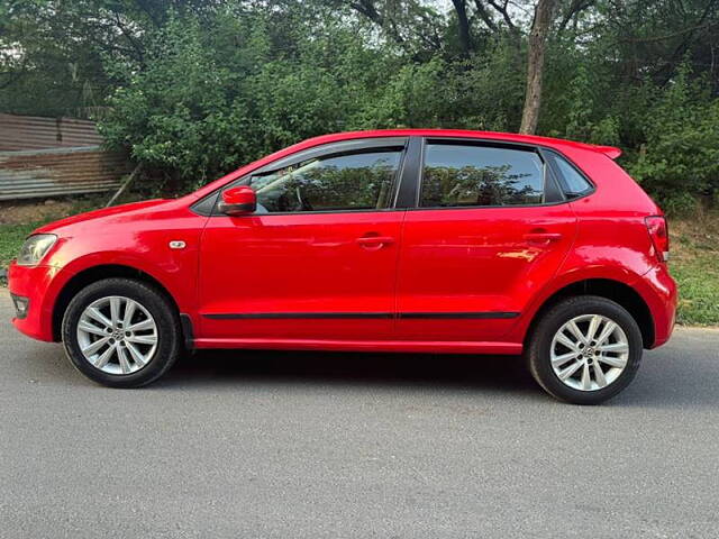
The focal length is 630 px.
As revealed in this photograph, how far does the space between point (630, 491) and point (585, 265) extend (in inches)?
58.4

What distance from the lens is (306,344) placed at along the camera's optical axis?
167 inches

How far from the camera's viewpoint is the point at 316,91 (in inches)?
418

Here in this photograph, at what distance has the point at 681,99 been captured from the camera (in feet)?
36.5

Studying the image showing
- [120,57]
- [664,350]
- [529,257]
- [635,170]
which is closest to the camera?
[529,257]

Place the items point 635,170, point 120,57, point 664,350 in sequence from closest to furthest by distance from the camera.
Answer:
1. point 664,350
2. point 635,170
3. point 120,57

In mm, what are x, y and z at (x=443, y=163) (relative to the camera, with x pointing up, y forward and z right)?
(722, 4285, 569)

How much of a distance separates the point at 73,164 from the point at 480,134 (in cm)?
908

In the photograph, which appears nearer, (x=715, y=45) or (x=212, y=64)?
(x=212, y=64)

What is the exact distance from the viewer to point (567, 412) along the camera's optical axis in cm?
410

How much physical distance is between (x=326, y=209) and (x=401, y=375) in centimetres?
142

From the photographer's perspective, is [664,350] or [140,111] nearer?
[664,350]

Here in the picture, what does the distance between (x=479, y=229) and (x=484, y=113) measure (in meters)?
8.13

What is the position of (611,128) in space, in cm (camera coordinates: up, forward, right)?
(235, 1051, 421)

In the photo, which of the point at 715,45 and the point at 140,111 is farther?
the point at 715,45

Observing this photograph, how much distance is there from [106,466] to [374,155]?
2528 millimetres

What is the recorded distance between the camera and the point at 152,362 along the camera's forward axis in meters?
4.23

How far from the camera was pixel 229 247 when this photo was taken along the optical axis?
414 centimetres

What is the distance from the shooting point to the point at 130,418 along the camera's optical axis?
380 cm

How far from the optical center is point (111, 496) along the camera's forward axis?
2918 millimetres

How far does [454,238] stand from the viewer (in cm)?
408

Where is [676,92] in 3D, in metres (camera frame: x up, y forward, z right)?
(3.12, 11.12, 5.60)

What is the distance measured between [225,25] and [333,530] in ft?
35.2
